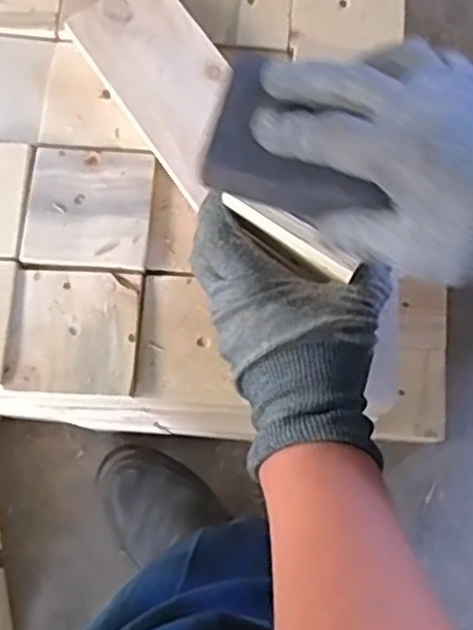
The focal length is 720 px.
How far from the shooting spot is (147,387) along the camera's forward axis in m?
0.506

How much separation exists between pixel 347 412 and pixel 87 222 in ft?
0.826

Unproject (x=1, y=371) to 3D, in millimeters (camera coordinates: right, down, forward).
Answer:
(-162, 39, 504)

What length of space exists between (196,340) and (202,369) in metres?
0.021

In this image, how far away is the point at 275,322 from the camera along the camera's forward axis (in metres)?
0.413

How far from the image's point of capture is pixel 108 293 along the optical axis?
51.8 cm

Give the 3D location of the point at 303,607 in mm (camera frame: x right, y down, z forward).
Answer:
(30, 129, 318)

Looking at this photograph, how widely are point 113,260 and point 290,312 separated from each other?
0.167 m

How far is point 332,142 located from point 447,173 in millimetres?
60

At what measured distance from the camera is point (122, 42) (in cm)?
54.7

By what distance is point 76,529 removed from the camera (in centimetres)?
77.8

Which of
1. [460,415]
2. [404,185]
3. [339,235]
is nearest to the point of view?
[404,185]

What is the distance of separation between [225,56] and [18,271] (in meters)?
0.229

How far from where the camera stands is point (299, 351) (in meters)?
0.411

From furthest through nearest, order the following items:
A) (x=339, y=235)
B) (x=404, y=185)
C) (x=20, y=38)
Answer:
(x=20, y=38), (x=339, y=235), (x=404, y=185)

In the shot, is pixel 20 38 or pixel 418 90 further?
pixel 20 38

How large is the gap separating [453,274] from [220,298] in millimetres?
145

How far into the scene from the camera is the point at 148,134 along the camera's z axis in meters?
0.535

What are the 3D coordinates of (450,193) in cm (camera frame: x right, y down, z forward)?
(9.9, -5.6, 32.9)

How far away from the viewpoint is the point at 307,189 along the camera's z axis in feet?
1.271

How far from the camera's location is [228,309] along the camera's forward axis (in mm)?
432

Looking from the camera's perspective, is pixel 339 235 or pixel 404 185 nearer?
pixel 404 185
